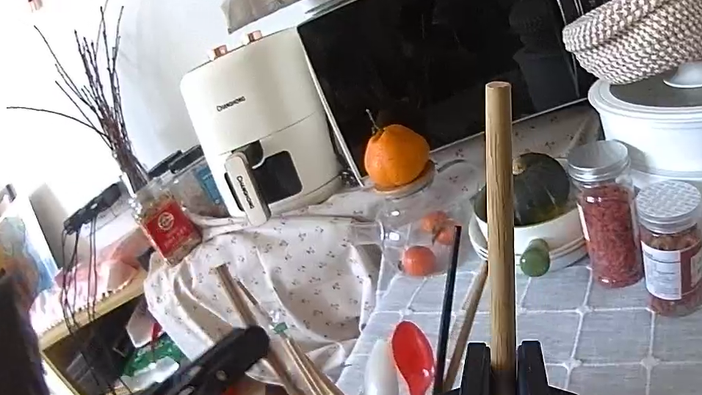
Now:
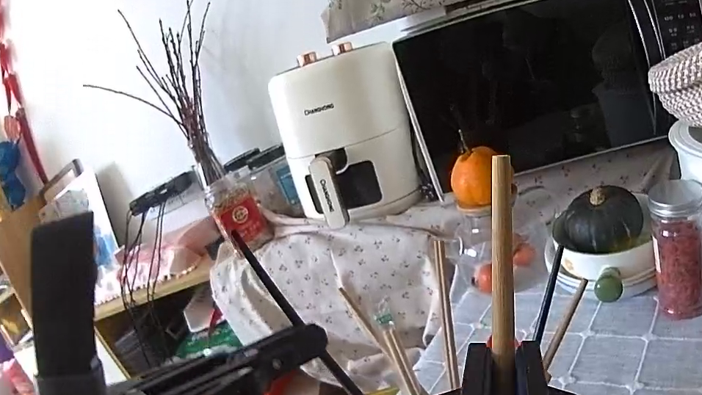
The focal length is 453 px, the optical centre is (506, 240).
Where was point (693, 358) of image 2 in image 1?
[632, 329]
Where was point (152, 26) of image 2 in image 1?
[68, 38]
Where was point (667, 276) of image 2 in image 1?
[596, 244]
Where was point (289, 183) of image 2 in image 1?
[211, 183]
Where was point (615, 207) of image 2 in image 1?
[537, 175]
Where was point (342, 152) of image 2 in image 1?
[257, 145]
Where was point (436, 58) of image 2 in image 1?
[344, 38]
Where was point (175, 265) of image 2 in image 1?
[112, 281]
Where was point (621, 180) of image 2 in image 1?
[546, 146]
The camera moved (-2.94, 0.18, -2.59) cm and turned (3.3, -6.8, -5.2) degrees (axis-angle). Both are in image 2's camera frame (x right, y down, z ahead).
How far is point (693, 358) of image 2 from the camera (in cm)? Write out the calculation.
Match in image 1: (632, 329)
Lens distortion: too large to triangulate
Estimated depth ≈ 41.7 cm
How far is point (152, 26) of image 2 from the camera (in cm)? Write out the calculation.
Match in image 1: (68, 38)
Lens distortion: too large to triangulate
Estimated depth ≈ 76.5 cm
